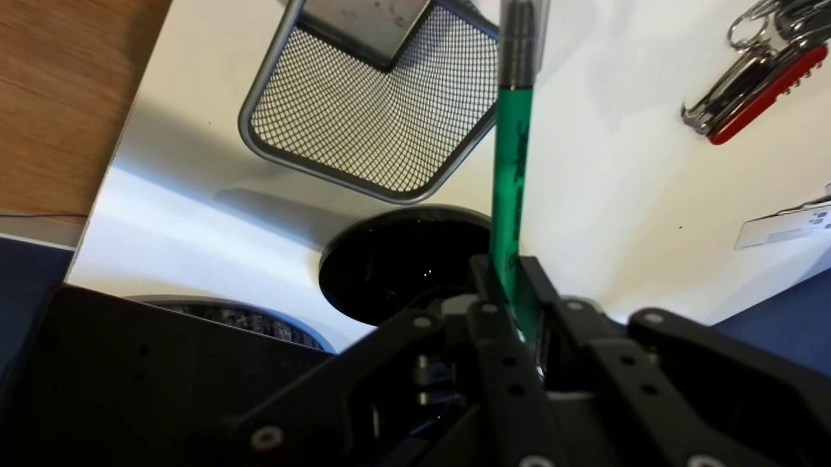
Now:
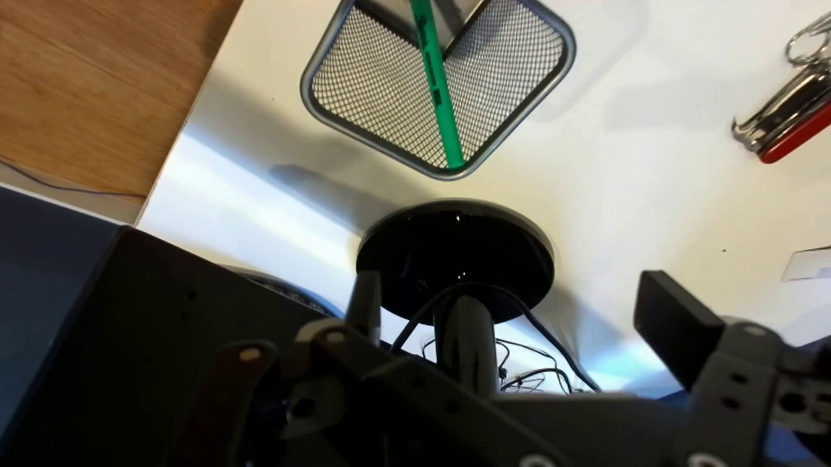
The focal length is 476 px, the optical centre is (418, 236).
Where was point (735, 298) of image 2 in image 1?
[695, 267]
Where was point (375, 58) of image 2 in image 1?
[317, 78]
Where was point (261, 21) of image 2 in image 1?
[186, 42]
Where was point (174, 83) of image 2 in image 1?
[99, 93]
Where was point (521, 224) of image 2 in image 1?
[483, 224]
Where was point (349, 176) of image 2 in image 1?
[302, 194]
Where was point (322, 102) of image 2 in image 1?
[264, 137]
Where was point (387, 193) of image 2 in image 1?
[344, 207]
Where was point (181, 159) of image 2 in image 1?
[115, 192]
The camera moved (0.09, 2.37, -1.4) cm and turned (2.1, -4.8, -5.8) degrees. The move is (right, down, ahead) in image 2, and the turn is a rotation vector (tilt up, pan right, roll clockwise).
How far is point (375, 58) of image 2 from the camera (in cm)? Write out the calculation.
Match in image 1: (317, 78)
Lens distortion: small
Without the rotation = (317, 78) rotated by (-2.1, 4.8, 5.8) degrees = (374, 92)
Shift in y = 92 - 58 = 34 px
Pixels from centre = 92 - 236 = -144 px
Depth = (focal length * move down - pixels from centre * move ahead) / shift = (476 * 2.37 - (-144) * (-1.4)) / 34 = (1128.12 - 201.6) / 34 = 926.52 / 34 = 27.3 cm
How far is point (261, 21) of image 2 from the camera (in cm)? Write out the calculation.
Match in image 1: (186, 42)
Lens distortion: small
Without the rotation = (186, 42) rotated by (-2.1, 4.8, 5.8) degrees = (255, 49)
Shift in y = 49 - 21 = 28 px
Pixels from centre = 49 - 236 = -187 px
Depth = (focal length * move down - pixels from centre * move ahead) / shift = (476 * 2.37 - (-187) * (-1.4)) / 28 = (1128.12 - 261.8) / 28 = 866.32 / 28 = 30.9 cm
